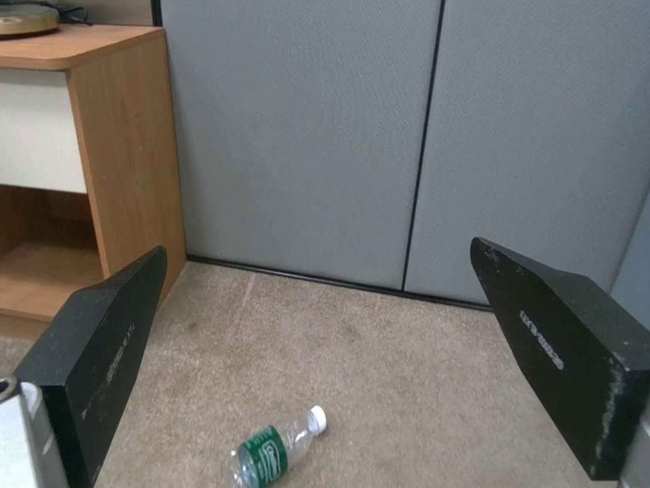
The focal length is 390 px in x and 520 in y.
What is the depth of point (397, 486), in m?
0.58
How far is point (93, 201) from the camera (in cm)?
61.5
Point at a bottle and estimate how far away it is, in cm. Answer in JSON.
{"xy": [274, 452], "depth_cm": 56.4}
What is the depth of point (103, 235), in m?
0.64
